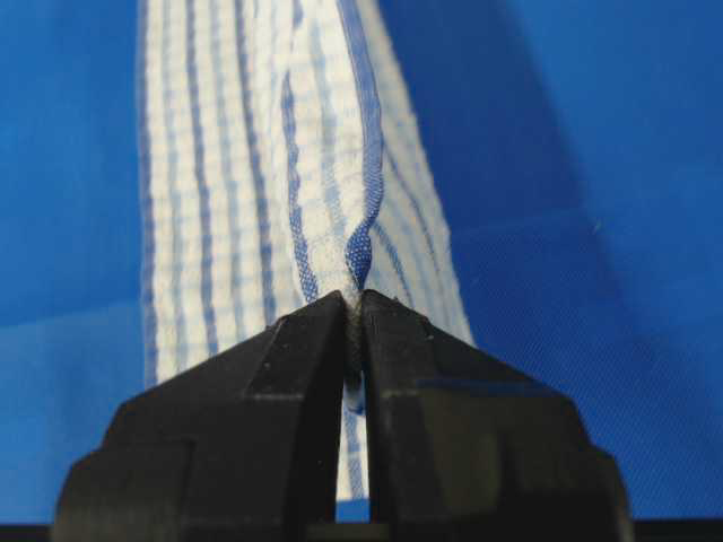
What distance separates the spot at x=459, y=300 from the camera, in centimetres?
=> 28.6cm
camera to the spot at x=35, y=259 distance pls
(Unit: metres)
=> 0.334m
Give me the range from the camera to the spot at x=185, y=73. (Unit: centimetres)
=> 35.5cm
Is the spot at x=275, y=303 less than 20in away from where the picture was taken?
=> yes
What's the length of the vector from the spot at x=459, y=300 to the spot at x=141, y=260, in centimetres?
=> 14.0cm
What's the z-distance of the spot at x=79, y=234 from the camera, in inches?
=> 13.2in
